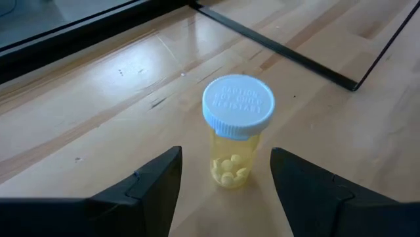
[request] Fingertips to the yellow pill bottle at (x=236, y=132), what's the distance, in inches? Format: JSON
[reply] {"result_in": 1.2}
